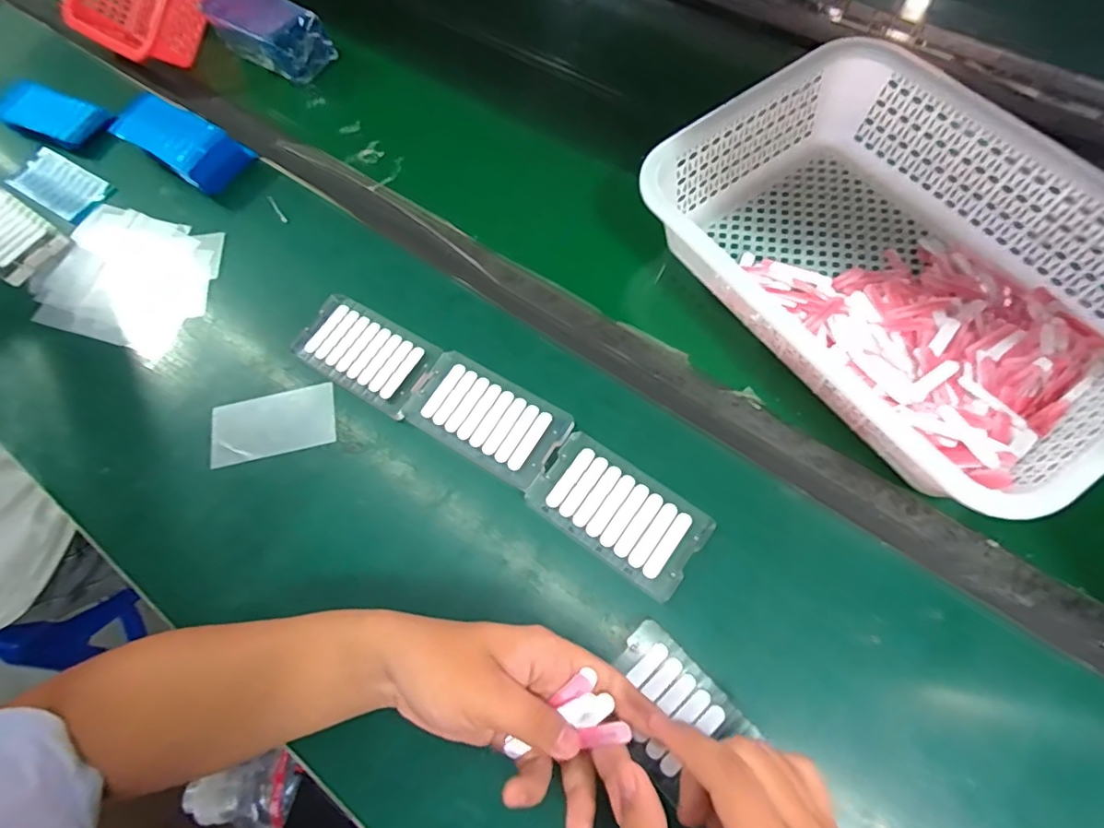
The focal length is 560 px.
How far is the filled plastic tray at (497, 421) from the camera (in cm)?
43.9
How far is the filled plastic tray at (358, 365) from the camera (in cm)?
46.8
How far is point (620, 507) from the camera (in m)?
0.397
